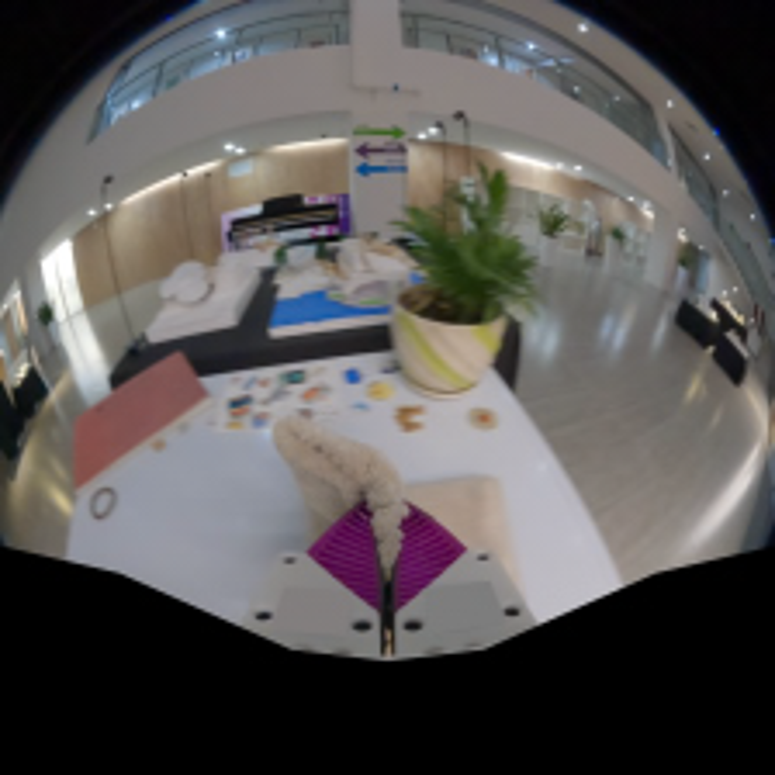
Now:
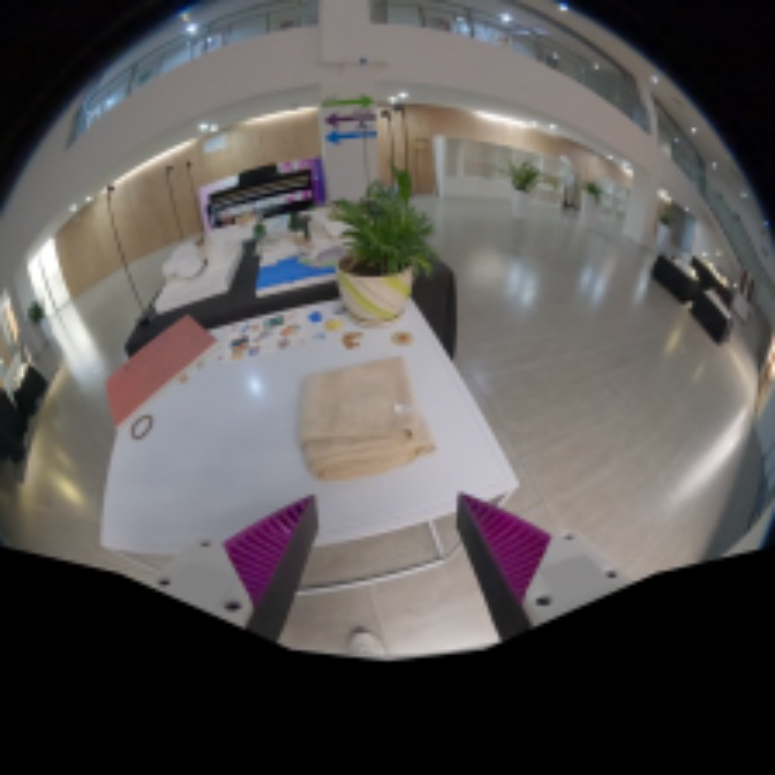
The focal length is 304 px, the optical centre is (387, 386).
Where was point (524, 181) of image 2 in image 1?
[552, 227]
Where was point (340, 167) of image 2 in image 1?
[369, 203]
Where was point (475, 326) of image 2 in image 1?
hidden
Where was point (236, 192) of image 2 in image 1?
[259, 220]
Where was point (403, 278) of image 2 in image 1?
[492, 329]
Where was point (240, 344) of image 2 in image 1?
[241, 405]
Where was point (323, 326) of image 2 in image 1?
[365, 392]
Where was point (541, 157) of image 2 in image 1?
[566, 201]
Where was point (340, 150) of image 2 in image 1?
[370, 183]
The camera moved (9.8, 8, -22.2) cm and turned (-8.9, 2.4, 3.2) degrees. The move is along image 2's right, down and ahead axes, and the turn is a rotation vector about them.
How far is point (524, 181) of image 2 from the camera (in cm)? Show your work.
Match in image 1: (552, 227)
Lens distortion: too large to triangulate
Depth by eye ≈ 370.2 cm
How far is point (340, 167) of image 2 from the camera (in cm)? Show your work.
Match in image 1: (369, 203)
Lens distortion: too large to triangulate
Depth by eye ≈ 281.1 cm
